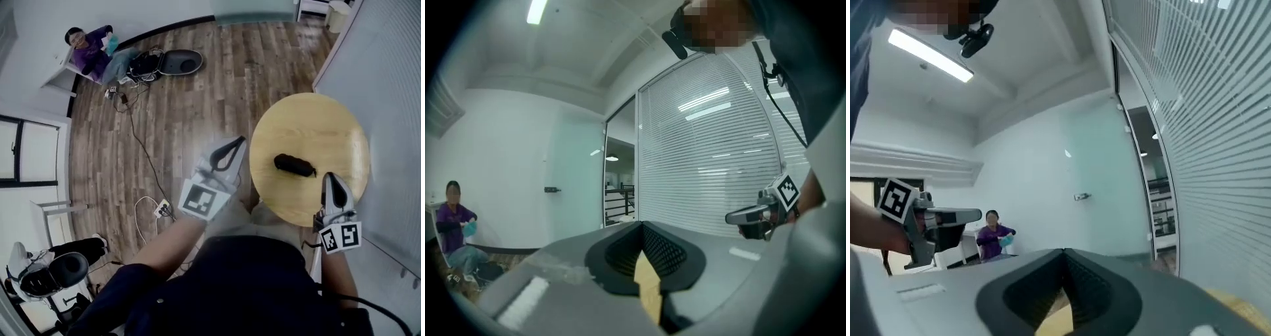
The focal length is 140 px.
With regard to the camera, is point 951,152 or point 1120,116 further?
point 951,152

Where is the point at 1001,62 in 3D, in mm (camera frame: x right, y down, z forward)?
(-1057, -1929, 2050)

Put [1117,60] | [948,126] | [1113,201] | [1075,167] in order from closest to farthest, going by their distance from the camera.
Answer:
[1117,60] → [1113,201] → [1075,167] → [948,126]

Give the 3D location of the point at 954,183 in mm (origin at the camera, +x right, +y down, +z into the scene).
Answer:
(-2320, 299, 2540)

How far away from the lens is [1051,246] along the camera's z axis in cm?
199.5

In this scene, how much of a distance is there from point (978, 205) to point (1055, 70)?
3289mm

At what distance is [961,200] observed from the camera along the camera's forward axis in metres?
2.599

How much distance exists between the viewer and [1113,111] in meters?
1.806

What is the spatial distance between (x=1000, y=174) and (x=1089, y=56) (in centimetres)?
280.0

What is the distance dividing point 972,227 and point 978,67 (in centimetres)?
287.1

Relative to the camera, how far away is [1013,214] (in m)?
2.341

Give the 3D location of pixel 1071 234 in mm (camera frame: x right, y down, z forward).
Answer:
(154, 993, 1888)

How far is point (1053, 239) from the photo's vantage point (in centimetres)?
198.8

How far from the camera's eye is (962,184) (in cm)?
270.3

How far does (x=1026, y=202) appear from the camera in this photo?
2.242 meters

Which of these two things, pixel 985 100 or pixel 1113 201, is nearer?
pixel 1113 201

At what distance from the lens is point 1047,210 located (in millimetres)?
2074

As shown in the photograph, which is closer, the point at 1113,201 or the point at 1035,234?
the point at 1113,201

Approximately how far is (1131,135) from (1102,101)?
0.673 meters

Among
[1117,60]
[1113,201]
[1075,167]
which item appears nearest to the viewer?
[1117,60]

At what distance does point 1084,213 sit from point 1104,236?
0.438 m

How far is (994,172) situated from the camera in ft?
8.582

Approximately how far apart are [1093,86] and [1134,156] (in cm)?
130.7
